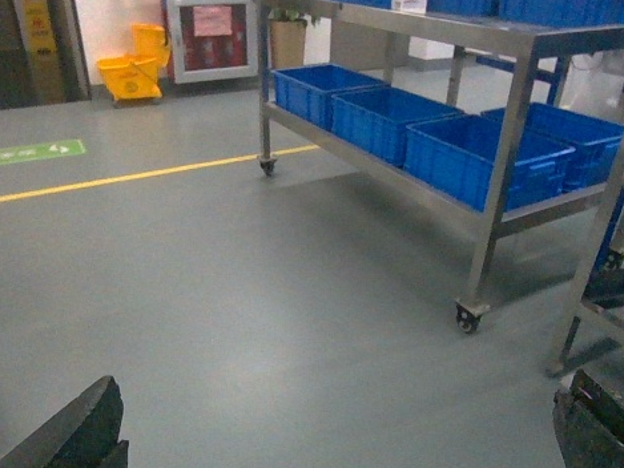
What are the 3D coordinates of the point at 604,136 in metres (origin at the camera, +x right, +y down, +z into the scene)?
(1.015, -0.339, 1.903)

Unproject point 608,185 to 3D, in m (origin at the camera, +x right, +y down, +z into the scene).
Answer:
(0.686, -0.112, 1.264)

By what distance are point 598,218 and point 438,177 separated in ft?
1.738

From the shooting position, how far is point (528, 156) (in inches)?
70.54

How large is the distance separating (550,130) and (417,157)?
65.4cm

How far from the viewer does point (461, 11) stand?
70.01 inches

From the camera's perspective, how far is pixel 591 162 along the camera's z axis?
1.718 metres

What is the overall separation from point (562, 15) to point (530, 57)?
336 millimetres

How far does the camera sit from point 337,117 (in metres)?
2.148

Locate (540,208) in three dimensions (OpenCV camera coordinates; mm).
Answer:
(681, -76, 1620)

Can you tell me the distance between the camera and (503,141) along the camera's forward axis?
1.411 metres

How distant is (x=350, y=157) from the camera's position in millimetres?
2072

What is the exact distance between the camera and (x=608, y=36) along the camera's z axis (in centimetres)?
142.9

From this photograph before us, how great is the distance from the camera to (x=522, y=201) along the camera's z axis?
5.263 feet

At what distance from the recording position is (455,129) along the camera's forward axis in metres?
1.962
